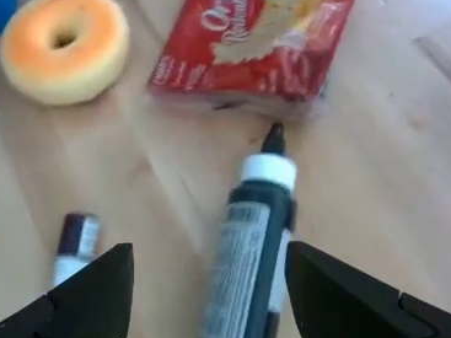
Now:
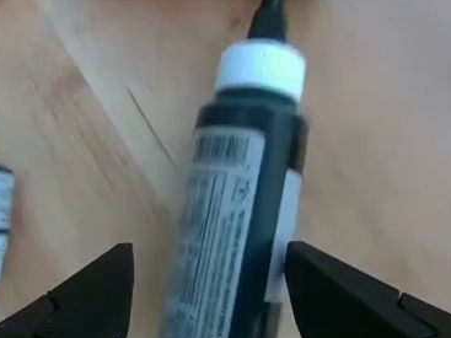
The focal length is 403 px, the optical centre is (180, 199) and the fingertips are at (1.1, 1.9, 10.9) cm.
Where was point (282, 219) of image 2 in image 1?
[279, 257]
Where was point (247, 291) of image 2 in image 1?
[258, 299]
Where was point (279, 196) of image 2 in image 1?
[278, 243]
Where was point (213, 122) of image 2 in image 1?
[239, 199]
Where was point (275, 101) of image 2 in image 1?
[277, 189]
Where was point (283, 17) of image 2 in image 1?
[283, 142]
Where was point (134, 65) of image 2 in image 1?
[185, 161]
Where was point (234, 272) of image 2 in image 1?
[250, 286]
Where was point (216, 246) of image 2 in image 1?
[240, 270]
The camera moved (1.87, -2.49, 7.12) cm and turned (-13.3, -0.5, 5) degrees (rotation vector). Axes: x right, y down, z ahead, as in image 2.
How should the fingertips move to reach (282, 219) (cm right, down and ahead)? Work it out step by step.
Same point in image 1: (279, 257)
Lens distortion: small
Without the rotation = (279, 257) rotated by (13.3, 0.5, -5) degrees = (283, 154)
Parallax in y = 154 - 219 = -65 px
Pixels from centre = 154 - 199 = -45 px
Depth = (focal length × move down - pixels from centre × move ahead) / parallax = (403 × (-2.49) - (-45) × 7.12) / (-65) = (-1003.47 - (-320.4)) / (-65) = -683.07 / (-65) = 10.5 cm
Right of the camera = (x - centre x) × depth / focal length = (282 - 180) × 10.5 / 403 = 2.7 cm
Down from the camera = (y - centre y) × depth / focal length = (219 - 199) × 10.5 / 403 = 0.5 cm
Offset = (right, down, depth) - fingertips = (2.7, 0.5, 10.5) - (1.1, 1.9, 10.9) = (1.6, -1.4, -0.4) cm
Is that point where the fingertips would close? maybe
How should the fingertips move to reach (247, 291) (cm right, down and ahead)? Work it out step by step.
Same point in image 1: (258, 299)
Lens distortion: small
Without the rotation = (258, 299) rotated by (13.3, 0.5, -5) degrees = (264, 197)
Parallax in y = 197 - 291 = -94 px
Pixels from centre = 197 - 199 = -2 px
Depth = (focal length × move down - pixels from centre × move ahead) / parallax = (403 × (-2.49) - (-2) × 7.12) / (-94) = (-1003.47 - (-14.24)) / (-94) = -989.23 / (-94) = 10.5 cm
Right of the camera = (x - centre x) × depth / focal length = (247 - 180) × 10.5 / 403 = 1.7 cm
Down from the camera = (y - centre y) × depth / focal length = (291 - 199) × 10.5 / 403 = 2.4 cm
Offset = (right, down, depth) - fingertips = (1.7, 2.4, 10.5) - (1.1, 1.9, 10.9) = (0.6, 0.5, -0.4) cm
Is that point where the fingertips would close? yes
